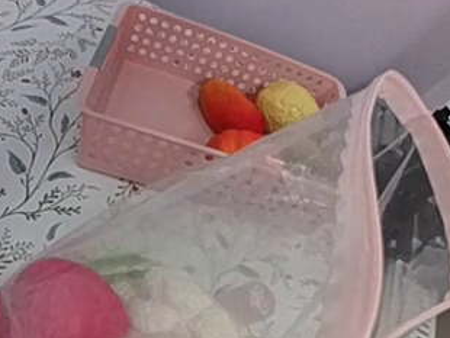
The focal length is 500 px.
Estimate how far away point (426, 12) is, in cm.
64.6
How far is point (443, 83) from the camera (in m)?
0.71
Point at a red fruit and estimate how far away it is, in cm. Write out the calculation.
Pixel: (227, 109)
Opposite edges: (200, 106), (257, 107)
Size in pixels = sqrt((257 - 200)**2 + (107 - 106)**2) = 57 px
True size ~ 6.6 cm
Depth = focal length * true size / size in pixels = 500 * 6.6 / 57 = 57.9 cm
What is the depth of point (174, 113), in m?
0.57
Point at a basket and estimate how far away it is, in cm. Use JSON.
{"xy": [145, 134], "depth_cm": 42.9}
